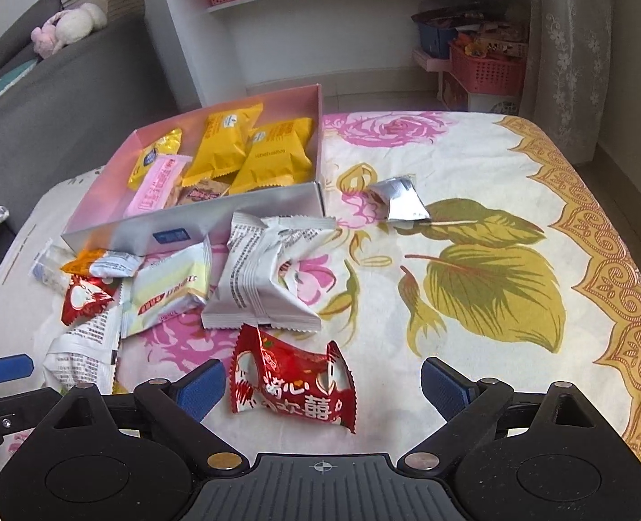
i need the depth for the spot at x=499, y=315
Give it in cm. Tell me briefly.
Estimated at 19.0 centimeters.
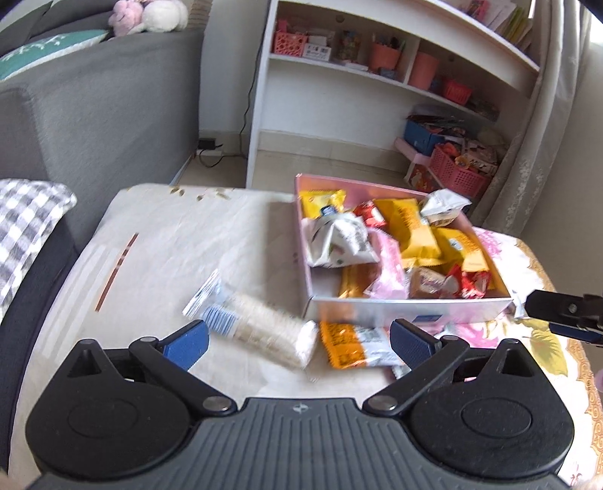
i need the depth for the spot at x=199, y=173
Give it in cm. Tell me briefly.
Estimated at 93.4 centimeters.
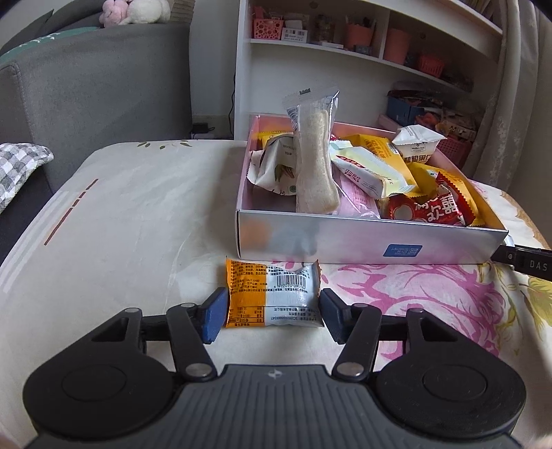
i need the depth for the spot at x=382, y=86
Give it in cm. Tell me briefly.
Estimated at 95.8 centimeters.
